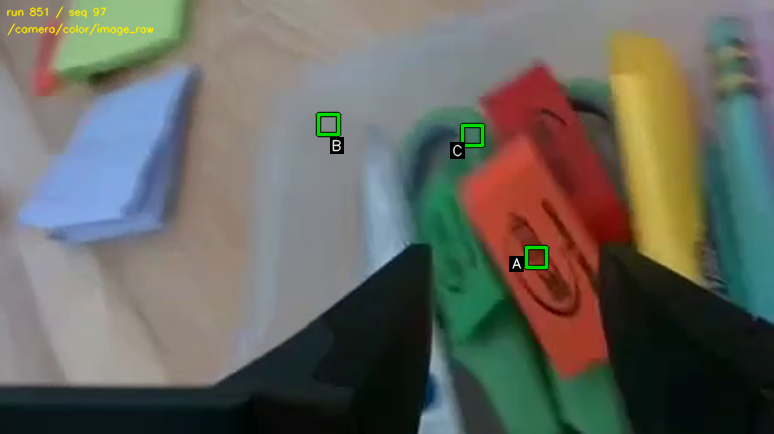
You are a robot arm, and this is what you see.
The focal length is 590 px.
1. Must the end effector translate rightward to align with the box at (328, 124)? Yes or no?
no
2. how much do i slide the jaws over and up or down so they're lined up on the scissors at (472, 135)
left 6 mm, then up 6 mm
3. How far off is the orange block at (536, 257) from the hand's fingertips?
21 mm
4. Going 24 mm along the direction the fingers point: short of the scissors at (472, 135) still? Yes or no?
yes
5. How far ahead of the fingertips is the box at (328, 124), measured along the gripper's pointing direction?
108 mm
